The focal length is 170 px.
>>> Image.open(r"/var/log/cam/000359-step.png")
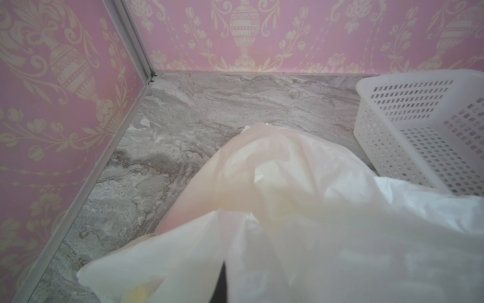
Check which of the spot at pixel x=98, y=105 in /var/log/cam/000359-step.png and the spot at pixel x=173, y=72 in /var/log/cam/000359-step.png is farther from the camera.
the spot at pixel x=173, y=72 in /var/log/cam/000359-step.png
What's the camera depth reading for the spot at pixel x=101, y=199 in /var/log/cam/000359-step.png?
30.7 centimeters
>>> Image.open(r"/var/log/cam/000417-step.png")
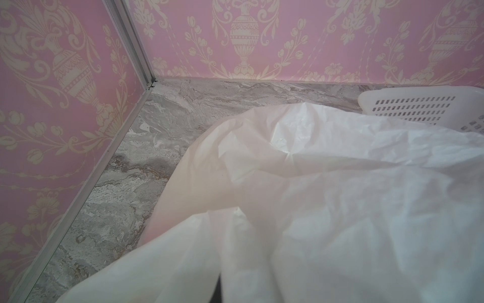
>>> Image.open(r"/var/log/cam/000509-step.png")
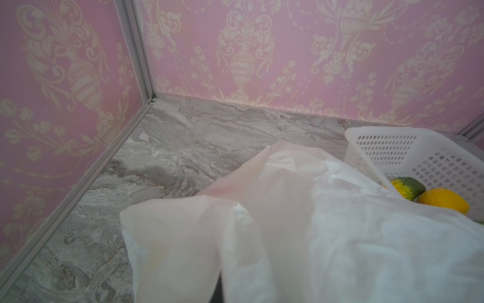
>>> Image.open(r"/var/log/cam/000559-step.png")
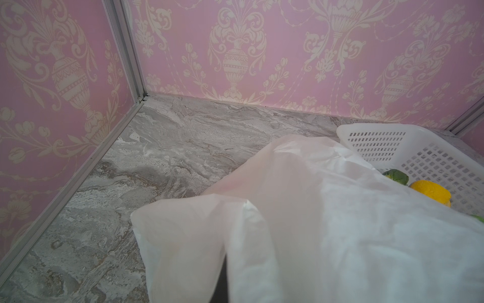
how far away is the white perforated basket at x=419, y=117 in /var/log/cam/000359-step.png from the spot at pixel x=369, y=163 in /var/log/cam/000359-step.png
15.5 centimeters
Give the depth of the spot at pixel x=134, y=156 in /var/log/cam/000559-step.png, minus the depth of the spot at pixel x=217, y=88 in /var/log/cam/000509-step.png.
-21.9 centimeters
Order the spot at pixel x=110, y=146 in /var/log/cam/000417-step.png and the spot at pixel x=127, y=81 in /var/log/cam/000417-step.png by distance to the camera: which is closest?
the spot at pixel x=110, y=146 in /var/log/cam/000417-step.png
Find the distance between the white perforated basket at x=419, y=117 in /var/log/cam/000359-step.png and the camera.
35.9 centimeters
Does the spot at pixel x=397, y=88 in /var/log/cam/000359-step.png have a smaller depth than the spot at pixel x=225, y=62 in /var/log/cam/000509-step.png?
yep
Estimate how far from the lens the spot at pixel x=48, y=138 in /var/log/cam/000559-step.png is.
32.5 centimeters
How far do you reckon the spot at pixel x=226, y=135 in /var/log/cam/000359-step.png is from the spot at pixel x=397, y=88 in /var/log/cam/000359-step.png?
35.2 centimeters
